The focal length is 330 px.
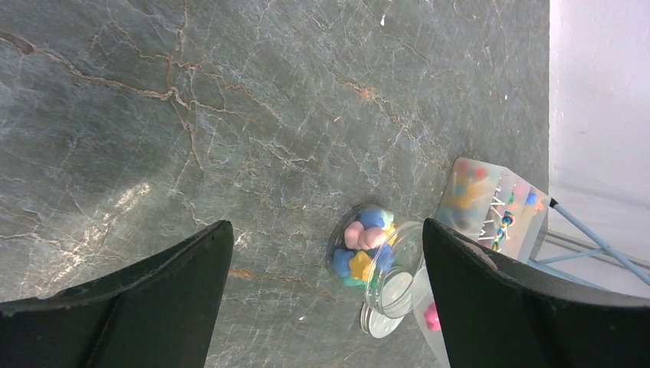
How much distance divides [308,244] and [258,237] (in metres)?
0.051

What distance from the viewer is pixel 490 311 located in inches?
3.35

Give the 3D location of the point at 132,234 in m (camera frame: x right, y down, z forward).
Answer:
(-0.106, 0.027, 0.176)

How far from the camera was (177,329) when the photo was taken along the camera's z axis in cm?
9.5

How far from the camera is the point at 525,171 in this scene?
0.616 metres

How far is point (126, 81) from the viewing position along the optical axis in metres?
0.155

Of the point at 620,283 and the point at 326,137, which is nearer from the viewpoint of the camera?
the point at 326,137

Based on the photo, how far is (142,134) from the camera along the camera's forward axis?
0.545ft

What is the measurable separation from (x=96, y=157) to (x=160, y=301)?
10.6 cm

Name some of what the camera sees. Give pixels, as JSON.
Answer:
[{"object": "clear jar", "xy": [367, 248]}]

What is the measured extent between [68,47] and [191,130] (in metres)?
0.062

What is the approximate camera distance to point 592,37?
1.647 ft

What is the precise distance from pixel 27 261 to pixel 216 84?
122 millimetres

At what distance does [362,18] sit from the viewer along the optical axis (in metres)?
0.243

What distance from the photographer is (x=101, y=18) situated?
0.143 metres

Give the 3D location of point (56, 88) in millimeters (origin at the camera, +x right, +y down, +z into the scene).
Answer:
(-116, -41, 139)

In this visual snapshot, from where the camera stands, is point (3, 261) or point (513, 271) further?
point (3, 261)

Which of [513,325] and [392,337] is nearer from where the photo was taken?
[513,325]
